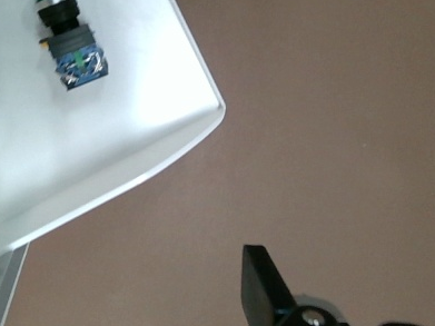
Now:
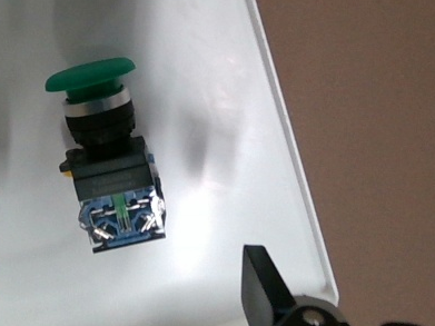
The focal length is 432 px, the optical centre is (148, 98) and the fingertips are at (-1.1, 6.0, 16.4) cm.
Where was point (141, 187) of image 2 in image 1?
[89, 45]
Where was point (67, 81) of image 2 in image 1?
out of view
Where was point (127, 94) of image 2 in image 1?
out of view
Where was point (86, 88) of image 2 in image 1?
out of view
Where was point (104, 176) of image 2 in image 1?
[66, 41]
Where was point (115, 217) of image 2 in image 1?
[76, 67]
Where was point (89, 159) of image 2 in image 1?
[55, 33]
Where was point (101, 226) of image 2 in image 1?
[70, 73]
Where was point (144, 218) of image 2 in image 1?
[93, 65]
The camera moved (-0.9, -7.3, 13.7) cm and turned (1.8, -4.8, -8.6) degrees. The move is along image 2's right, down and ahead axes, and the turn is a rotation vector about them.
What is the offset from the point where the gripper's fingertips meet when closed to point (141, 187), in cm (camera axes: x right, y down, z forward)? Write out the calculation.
Match in image 1: (89, 45)
Lens distortion: small
With the camera's turn undone = (89, 45) rotated by (-1.8, 4.8, 8.6) degrees = (133, 54)
Disparity in y = 54 - 187 = -133 px
Pixels from centre = 54 - 98 = -44 px
Depth = (focal length * move down - pixels from centre * move ahead) / disparity = (432 * (-7.3) - (-44) * 13.7) / (-133) = (-3153.6 - (-602.8)) / (-133) = -2550.8 / (-133) = 19.2 cm
Right of the camera = (x - centre x) * depth / focal length = (141 - 148) * 19.2 / 432 = -0.3 cm
Down from the camera = (y - centre y) * depth / focal length = (187 - 98) * 19.2 / 432 = 4.0 cm
Offset = (right, down, depth) - fingertips = (-0.3, 4.0, 19.2) - (-1.1, 6.0, 16.4) = (0.8, -2.0, 2.8) cm
Between the fingers? no
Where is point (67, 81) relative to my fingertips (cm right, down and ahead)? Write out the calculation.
Match in image 1: out of view, so can't triangulate
Depth: about 18.2 cm
Right of the camera = (x - centre x) * depth / focal length = (67 - 148) * 18.2 / 432 = -3.4 cm
Down from the camera = (y - centre y) * depth / focal length = (81 - 98) * 18.2 / 432 = -0.7 cm
Offset = (right, down, depth) - fingertips = (-3.4, -0.7, 18.2) - (-1.1, 6.0, 16.4) = (-2.3, -6.7, 1.8) cm
Between the fingers? no
